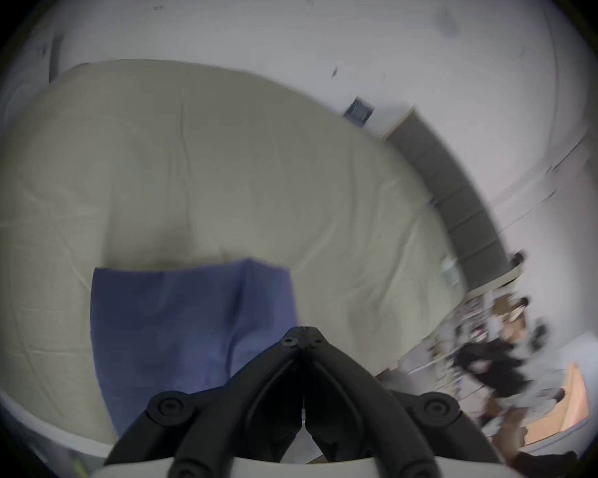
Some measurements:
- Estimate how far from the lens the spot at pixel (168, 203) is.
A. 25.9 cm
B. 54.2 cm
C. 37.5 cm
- A
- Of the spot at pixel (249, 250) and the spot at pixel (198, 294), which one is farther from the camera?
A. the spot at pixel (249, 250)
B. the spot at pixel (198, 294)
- A
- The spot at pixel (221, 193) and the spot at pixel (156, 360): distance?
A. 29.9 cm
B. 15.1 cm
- A
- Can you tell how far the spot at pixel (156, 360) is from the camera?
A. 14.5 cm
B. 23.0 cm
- A
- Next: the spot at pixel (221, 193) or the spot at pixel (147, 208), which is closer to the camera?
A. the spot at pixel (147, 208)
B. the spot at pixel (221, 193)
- A
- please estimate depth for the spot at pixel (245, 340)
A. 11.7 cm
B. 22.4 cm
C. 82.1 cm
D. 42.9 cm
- B
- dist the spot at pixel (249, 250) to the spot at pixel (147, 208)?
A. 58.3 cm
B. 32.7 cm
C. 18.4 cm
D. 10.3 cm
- C
